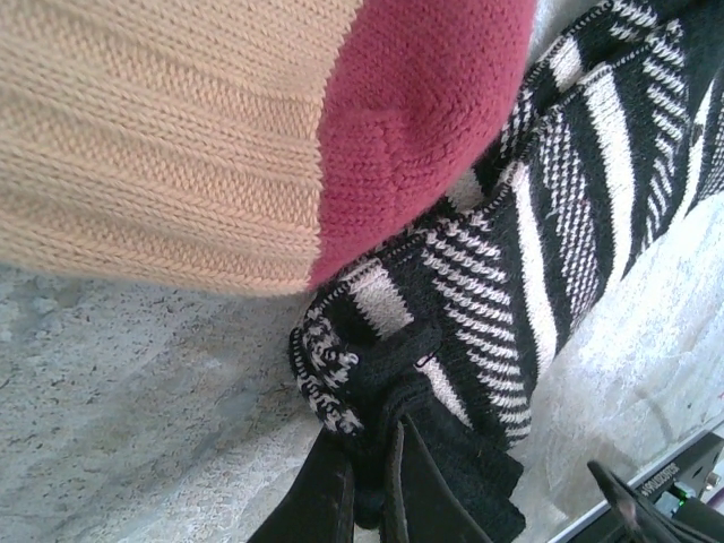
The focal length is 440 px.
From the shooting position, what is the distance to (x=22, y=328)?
67 mm

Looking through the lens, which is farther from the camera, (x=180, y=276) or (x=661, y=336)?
(x=661, y=336)

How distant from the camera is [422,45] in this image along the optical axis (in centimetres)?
6.5

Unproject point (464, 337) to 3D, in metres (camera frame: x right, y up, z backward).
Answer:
(0.025, -0.015, -0.106)

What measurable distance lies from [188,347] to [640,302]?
0.616ft

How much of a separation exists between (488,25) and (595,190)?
0.077m

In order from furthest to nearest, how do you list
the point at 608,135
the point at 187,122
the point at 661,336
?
the point at 661,336
the point at 608,135
the point at 187,122

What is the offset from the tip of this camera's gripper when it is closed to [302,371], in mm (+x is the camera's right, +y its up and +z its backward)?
(-13, 13, 5)

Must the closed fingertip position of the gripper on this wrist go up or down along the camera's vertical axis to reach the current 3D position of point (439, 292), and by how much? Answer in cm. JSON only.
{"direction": "up", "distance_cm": 2.9}

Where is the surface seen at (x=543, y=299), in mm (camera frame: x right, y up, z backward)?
(51, -7, -122)

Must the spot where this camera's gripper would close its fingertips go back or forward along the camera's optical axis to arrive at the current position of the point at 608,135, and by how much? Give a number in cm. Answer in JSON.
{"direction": "forward", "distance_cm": 2.3}

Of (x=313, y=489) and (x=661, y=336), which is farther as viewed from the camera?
(x=661, y=336)

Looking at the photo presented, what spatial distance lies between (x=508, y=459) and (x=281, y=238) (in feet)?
0.314

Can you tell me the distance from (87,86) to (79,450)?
62 mm

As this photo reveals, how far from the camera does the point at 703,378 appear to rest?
0.930 ft

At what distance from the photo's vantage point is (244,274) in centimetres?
6.9

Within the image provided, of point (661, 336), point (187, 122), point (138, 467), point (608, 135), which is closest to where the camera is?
point (187, 122)

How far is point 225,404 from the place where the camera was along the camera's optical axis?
0.298 feet

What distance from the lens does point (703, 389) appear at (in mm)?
292

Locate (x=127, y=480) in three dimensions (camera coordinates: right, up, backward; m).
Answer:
(-0.045, -0.040, -0.084)

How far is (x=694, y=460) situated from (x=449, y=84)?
369mm

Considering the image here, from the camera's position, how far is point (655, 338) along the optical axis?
0.703 ft

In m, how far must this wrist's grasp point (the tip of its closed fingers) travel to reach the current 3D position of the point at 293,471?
0.026

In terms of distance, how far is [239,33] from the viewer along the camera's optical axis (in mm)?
61

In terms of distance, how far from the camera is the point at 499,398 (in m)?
0.119

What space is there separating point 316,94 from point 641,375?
226 mm

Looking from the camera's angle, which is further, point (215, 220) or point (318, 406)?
point (318, 406)
